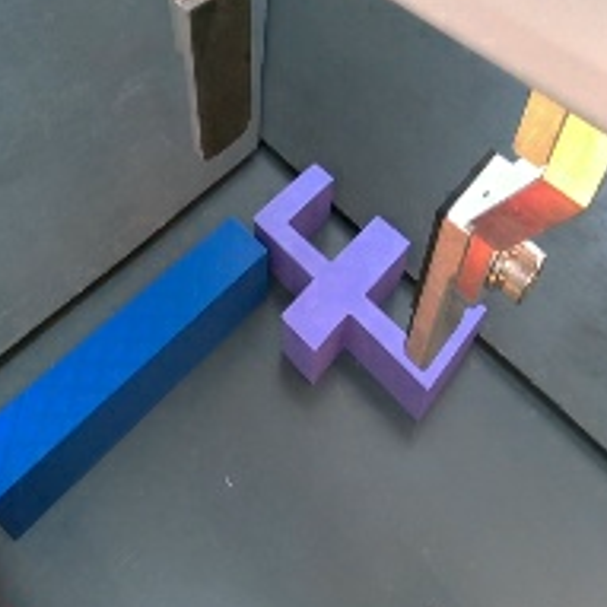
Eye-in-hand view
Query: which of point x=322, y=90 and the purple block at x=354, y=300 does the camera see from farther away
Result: point x=322, y=90
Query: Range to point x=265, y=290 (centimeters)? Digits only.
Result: 36.2
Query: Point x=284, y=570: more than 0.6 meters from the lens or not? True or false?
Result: False.
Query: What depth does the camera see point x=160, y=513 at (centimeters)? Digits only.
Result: 28.8
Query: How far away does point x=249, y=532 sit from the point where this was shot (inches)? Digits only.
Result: 11.2
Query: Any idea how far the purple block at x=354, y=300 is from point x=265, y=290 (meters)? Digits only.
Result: 0.069
